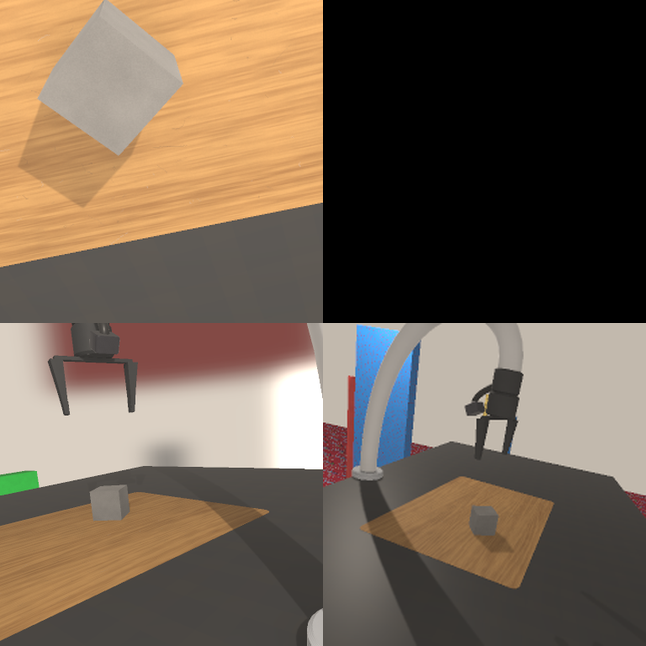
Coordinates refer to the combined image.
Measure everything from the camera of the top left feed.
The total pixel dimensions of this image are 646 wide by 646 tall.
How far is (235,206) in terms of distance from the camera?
1.052ft

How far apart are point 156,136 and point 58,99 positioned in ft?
0.28

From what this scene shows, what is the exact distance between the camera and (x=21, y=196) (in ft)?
1.00

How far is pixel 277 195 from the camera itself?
0.32m

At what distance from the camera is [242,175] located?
308 mm

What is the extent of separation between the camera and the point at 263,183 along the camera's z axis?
1.025 feet

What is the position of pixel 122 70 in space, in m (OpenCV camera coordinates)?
(-0.019, -0.044, 0.214)

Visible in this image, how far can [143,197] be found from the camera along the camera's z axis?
1.025ft

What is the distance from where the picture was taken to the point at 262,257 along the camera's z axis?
0.35 meters

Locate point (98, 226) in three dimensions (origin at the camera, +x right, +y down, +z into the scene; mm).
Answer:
(-46, 47, 322)

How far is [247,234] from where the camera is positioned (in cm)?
33.4
